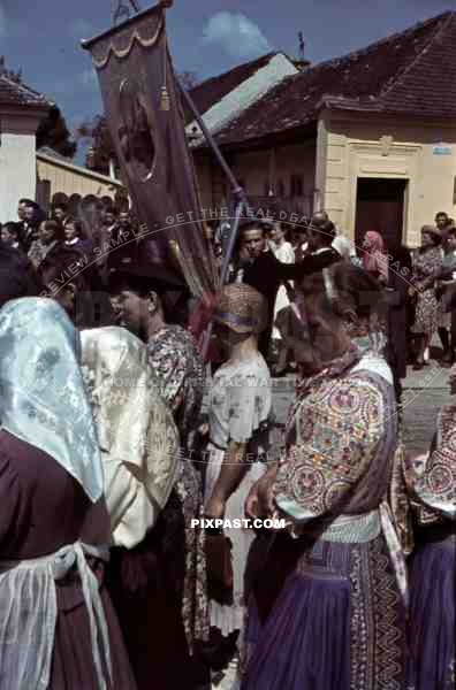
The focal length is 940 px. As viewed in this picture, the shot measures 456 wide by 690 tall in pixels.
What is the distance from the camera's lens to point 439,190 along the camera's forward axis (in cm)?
1509

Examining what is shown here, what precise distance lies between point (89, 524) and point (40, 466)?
342mm

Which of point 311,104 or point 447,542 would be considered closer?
point 447,542

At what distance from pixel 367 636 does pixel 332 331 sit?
2.97 ft

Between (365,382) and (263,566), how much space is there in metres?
0.96

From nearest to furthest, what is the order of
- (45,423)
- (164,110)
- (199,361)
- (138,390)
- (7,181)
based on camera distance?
(45,423), (138,390), (199,361), (164,110), (7,181)

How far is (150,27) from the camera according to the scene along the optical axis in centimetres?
452

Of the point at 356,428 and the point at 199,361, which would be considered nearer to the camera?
the point at 356,428

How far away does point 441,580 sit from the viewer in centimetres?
315

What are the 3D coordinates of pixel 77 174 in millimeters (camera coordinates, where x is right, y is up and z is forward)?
(-3439, 3914, 21594)

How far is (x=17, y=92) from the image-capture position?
18.3m

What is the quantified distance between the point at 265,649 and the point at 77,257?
2706 mm

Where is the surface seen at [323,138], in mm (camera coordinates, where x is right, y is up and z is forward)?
(1510, 3286, 15000)

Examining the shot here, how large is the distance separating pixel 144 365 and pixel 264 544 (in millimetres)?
1198

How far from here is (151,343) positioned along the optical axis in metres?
3.52

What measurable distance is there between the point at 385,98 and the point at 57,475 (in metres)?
14.8

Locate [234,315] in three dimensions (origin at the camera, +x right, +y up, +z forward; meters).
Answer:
(0.02, 0.11, 3.68)

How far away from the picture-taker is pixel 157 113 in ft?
14.9

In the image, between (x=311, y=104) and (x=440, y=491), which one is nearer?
(x=440, y=491)

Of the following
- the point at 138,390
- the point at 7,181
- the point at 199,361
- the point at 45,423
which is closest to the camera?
the point at 45,423

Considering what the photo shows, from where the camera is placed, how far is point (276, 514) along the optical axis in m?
2.77

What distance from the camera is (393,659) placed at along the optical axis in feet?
9.25

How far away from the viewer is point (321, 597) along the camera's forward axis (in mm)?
2775
